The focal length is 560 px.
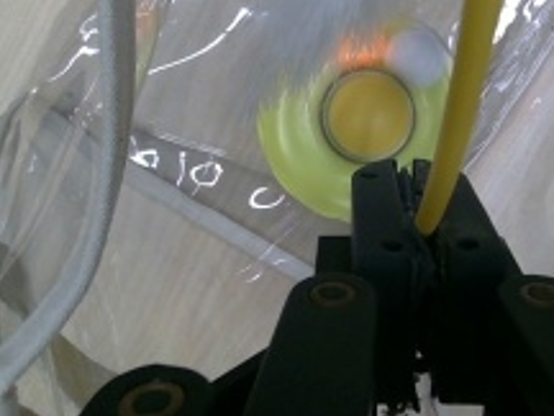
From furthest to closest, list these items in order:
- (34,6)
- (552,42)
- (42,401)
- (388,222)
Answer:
1. (42,401)
2. (34,6)
3. (552,42)
4. (388,222)

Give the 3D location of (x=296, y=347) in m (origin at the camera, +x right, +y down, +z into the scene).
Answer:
(0.002, 0.016, 0.065)

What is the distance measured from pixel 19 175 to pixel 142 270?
3.08 inches

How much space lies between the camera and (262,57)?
27.7 cm

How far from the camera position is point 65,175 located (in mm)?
300

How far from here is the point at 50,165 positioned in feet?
0.985

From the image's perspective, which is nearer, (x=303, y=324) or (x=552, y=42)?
(x=303, y=324)

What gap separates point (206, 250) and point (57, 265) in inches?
3.04

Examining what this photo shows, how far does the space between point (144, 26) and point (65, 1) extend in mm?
41

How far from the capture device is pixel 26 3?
28.7 cm

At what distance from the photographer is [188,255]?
30.1 centimetres

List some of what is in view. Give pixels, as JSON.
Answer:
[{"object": "thin yellow rod", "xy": [475, 37]}, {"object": "yellow disc", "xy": [350, 129]}]

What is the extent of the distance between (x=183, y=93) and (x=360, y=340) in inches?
9.38

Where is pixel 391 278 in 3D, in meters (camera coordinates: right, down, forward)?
(0.018, 0.011, 0.085)

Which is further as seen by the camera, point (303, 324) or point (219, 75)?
point (219, 75)

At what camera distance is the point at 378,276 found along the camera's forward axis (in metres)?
0.085

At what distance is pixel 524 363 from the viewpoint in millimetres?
62

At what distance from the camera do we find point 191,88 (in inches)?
11.21
